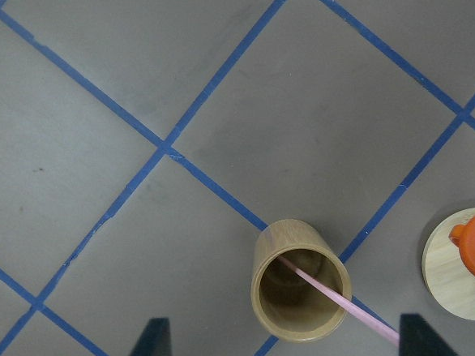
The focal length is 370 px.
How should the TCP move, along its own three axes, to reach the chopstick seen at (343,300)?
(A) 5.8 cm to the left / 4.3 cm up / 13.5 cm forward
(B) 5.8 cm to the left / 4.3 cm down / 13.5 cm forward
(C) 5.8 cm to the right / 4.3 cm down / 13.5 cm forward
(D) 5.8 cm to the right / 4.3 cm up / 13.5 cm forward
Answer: C
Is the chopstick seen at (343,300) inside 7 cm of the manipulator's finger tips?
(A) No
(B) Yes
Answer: A
